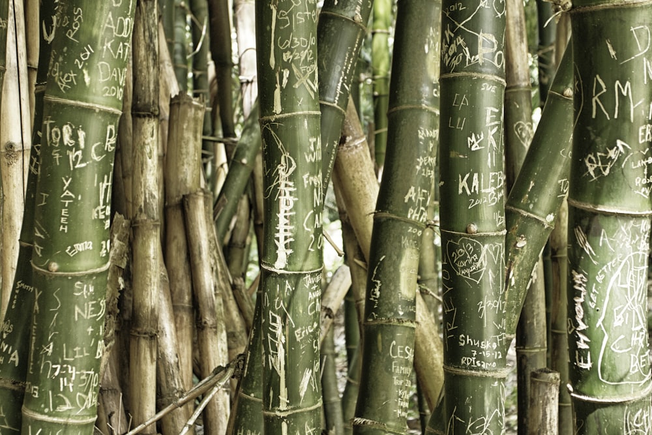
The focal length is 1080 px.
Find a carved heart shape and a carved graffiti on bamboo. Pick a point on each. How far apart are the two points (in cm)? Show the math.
Carved heart shape: pixel (467, 258), depth ≈ 176.5 cm
Carved graffiti on bamboo: pixel (283, 202), depth ≈ 169.0 cm
Difference across the image ≈ 30.9 cm
Depth difference = 176.5 - 169.0 = 7.5 cm
Straight-line distance = √(difference across the image² + depth difference²) = √(30.9² + 7.5²) = 31.8 cm
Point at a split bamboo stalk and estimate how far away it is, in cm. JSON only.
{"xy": [175, 223], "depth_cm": 253.0}
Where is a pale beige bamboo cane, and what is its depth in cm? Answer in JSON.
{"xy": [362, 223], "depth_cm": 234.7}
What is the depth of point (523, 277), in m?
1.987
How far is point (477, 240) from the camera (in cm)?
175.5
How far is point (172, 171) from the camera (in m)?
2.495
